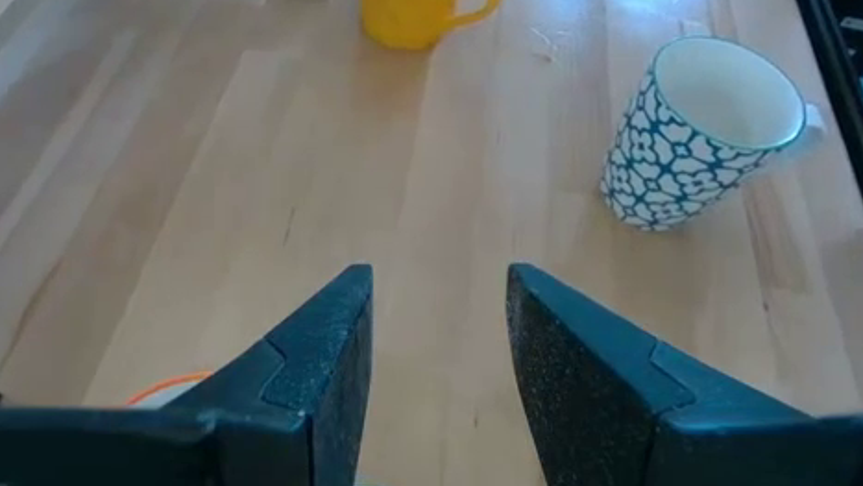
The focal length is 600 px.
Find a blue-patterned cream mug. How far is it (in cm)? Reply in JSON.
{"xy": [719, 113], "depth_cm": 36.0}
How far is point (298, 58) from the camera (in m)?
0.456
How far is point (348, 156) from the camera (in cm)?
40.9
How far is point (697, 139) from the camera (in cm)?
31.3
